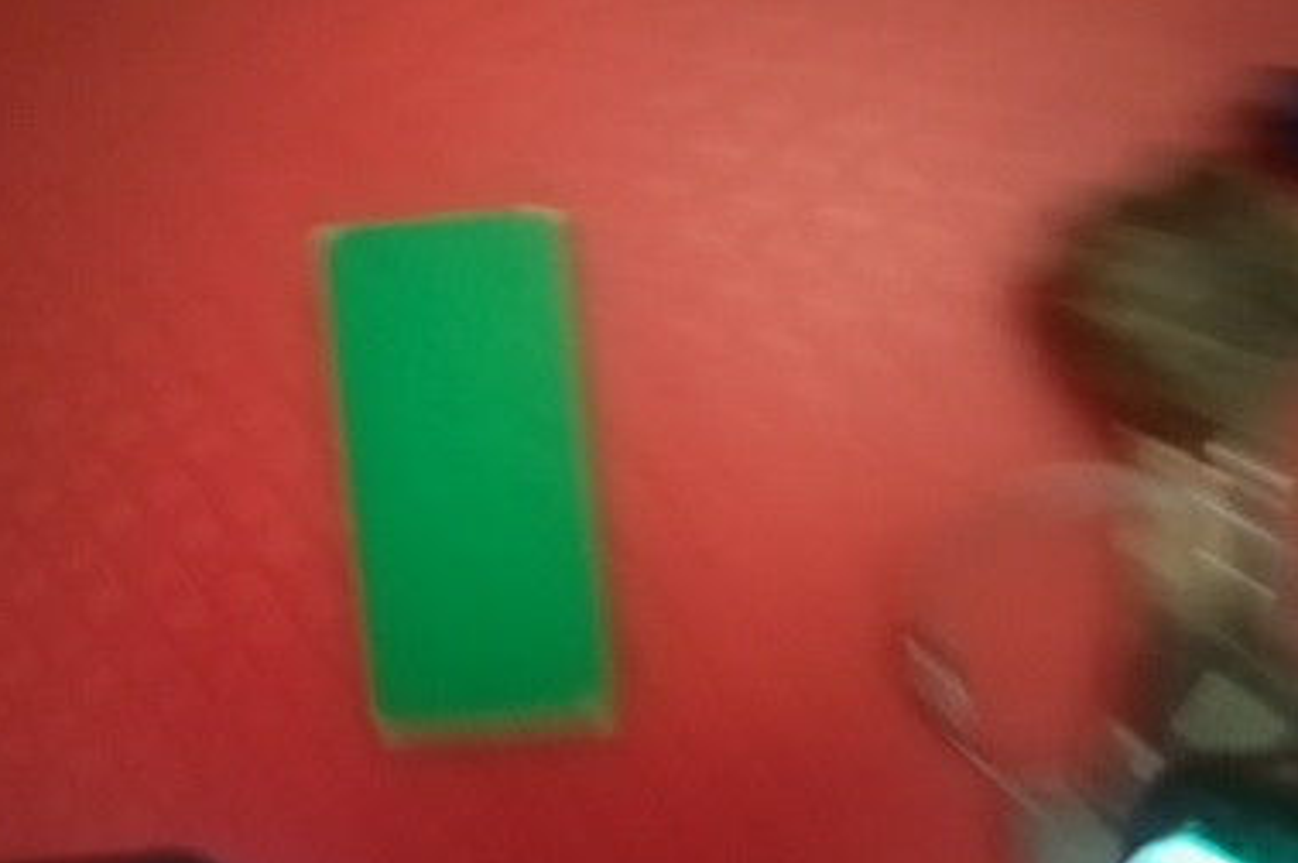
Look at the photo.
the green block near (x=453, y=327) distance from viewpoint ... 6.4 inches
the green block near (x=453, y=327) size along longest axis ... 2.9 inches
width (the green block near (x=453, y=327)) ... 1.4 inches
